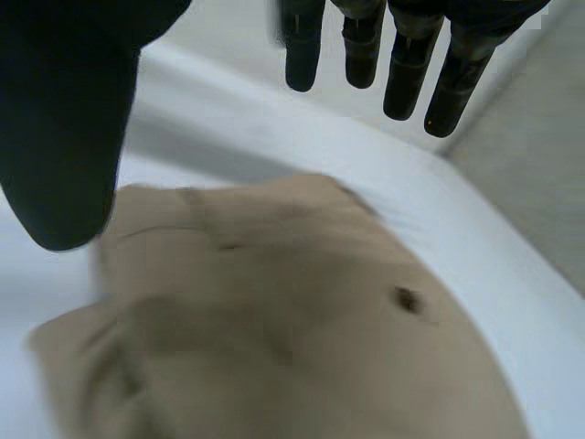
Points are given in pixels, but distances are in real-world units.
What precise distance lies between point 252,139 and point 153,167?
0.166 metres

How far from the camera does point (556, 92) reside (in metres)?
0.716

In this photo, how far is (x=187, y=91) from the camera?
48.1 cm

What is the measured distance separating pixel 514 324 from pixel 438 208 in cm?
22.8

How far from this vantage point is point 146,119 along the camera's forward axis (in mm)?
379

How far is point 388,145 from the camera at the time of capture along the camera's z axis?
74.5 cm

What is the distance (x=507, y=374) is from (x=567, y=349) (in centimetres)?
16.2

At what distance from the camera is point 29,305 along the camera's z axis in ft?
0.607

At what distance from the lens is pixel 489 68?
2.633 feet

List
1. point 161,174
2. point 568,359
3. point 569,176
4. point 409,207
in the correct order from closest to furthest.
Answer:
point 161,174, point 568,359, point 409,207, point 569,176

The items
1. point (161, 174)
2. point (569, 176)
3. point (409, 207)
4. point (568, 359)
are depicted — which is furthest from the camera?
point (569, 176)

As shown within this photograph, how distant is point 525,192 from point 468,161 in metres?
0.166

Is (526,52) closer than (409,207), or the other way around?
(409,207)

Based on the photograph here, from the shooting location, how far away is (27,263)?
20.2cm

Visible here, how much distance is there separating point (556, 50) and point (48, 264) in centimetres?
94.5

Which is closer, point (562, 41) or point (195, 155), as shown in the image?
point (195, 155)

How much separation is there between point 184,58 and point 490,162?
0.680 meters

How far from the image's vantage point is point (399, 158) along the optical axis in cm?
70.8

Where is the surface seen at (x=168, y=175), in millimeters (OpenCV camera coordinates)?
(-108, -37, 322)

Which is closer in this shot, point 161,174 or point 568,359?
point 161,174

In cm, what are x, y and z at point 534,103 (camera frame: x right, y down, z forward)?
(51.6, -23.7, 75.0)

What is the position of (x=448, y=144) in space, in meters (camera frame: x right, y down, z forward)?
(0.406, -0.183, 0.916)

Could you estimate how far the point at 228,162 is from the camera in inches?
15.22
